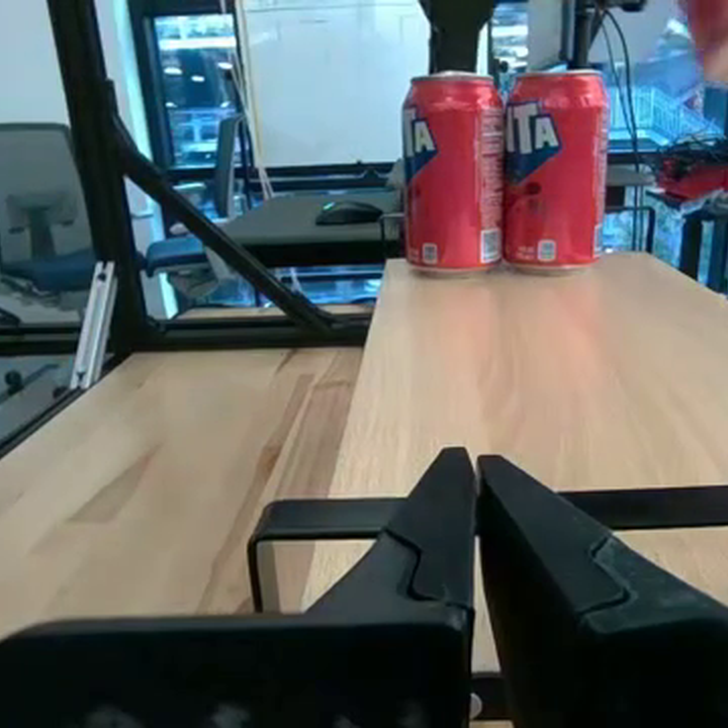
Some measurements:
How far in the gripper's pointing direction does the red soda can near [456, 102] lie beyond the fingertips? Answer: 31.9 cm ahead.
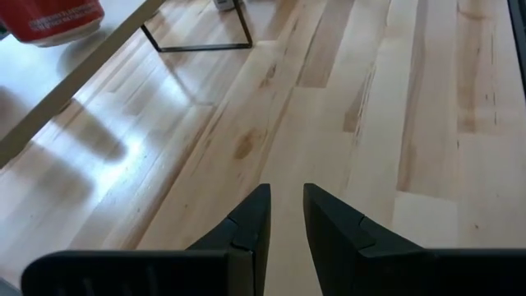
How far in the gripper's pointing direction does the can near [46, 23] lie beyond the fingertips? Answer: 11.5 cm ahead.
